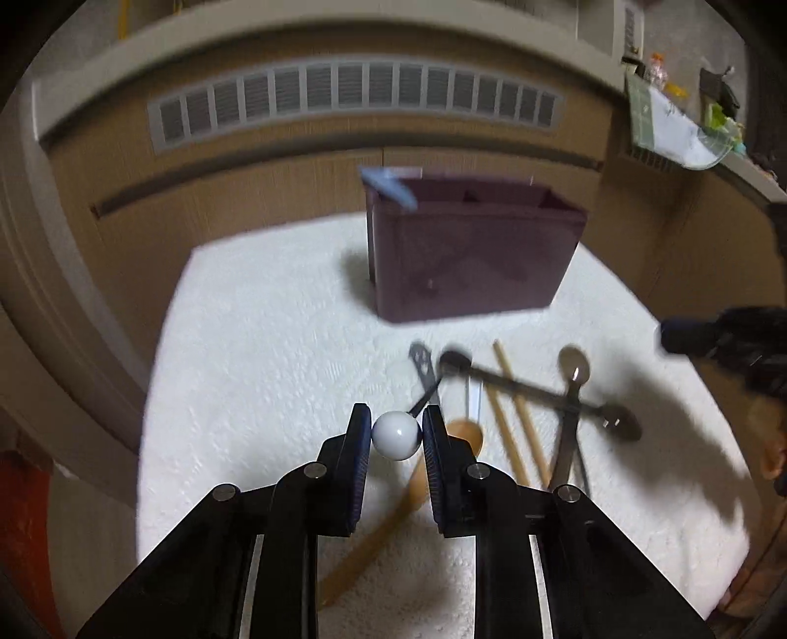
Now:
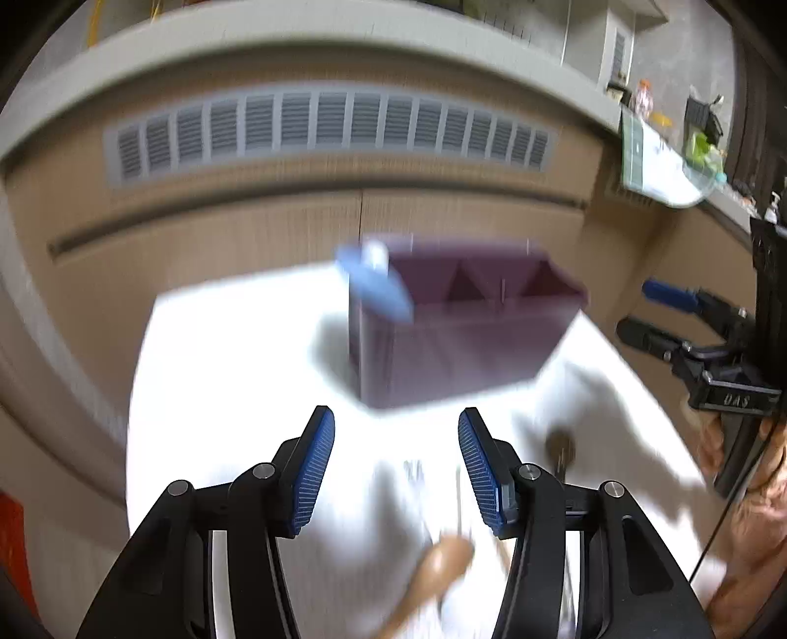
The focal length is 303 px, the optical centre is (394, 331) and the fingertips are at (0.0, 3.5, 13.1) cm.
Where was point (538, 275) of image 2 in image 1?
[543, 204]
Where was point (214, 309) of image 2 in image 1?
[247, 253]
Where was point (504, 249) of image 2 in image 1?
[508, 181]
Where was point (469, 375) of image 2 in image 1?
[482, 298]
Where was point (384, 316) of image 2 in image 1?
[393, 208]
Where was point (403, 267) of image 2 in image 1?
[413, 185]
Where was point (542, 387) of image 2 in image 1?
[555, 313]
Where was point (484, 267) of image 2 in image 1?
[489, 194]
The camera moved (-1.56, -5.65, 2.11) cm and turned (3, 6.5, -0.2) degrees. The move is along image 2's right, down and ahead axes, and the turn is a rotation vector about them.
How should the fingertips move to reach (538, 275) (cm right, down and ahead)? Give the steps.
Same point in image 1: (543, 204)
Lens distortion: too large to triangulate
Estimated depth ≈ 26.5 cm
Right of the camera ≈ 13.9 cm
Down from the camera ≈ -5.4 cm
From the fingertips = (right, down, depth) − fingertips = (13.9, -5.4, 26.5) − (0.0, 3.5, 13.1) = (13.9, -8.9, 13.4) cm
Between the fingers? no
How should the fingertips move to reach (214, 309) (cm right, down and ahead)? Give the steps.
Same point in image 1: (247, 253)
Lens distortion: too large to triangulate
Estimated depth ≈ 29.5 cm
Right of the camera ≈ -20.0 cm
Down from the camera ≈ -2.5 cm
From the fingertips = (right, down, depth) − fingertips = (-20.0, -2.5, 29.5) − (0.0, 3.5, 13.1) = (-20.0, -6.0, 16.4) cm
Between the fingers? no
